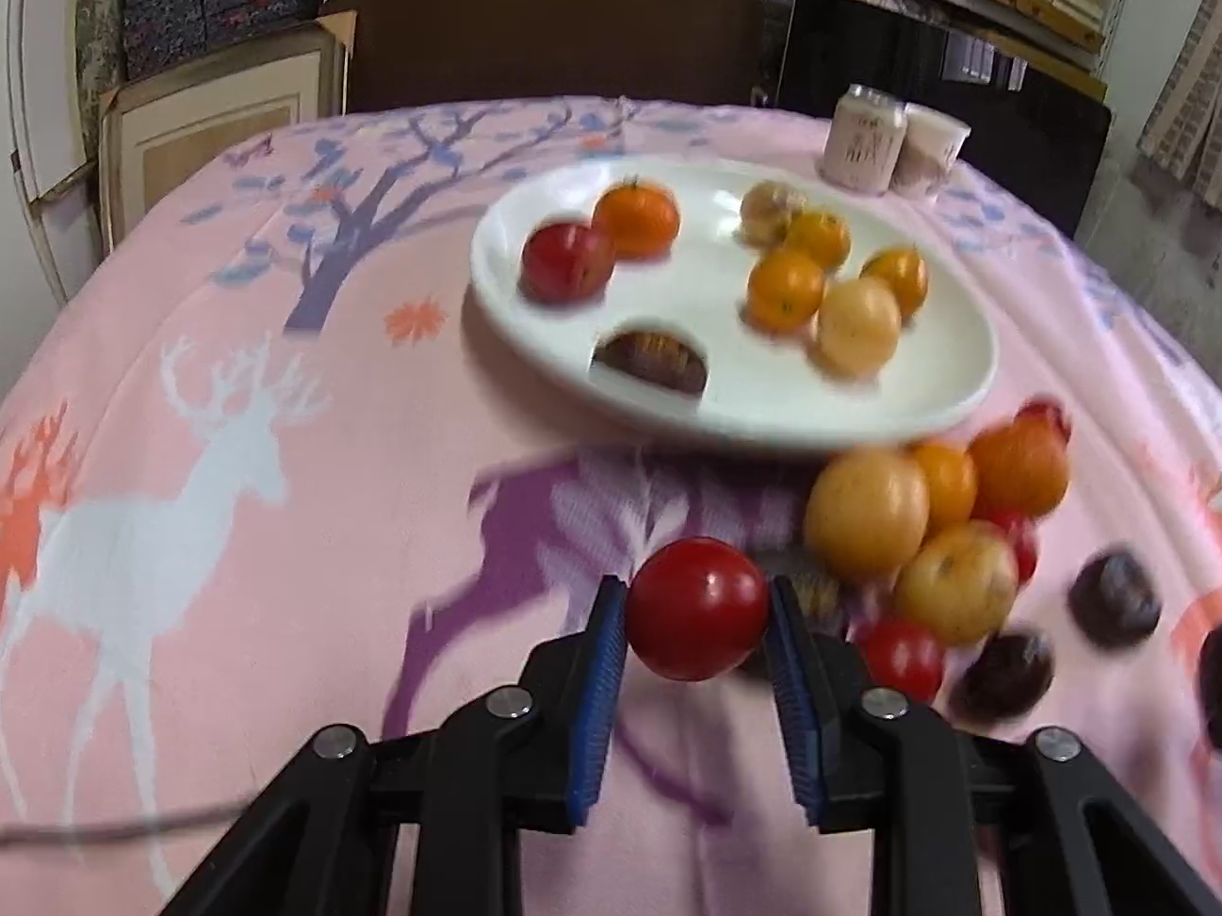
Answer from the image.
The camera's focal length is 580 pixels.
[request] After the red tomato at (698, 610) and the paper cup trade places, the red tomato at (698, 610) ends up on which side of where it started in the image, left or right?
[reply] right
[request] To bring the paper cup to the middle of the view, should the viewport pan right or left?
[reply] right
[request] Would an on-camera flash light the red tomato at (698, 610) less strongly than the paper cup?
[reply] no
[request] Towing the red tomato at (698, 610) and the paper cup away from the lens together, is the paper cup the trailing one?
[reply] no
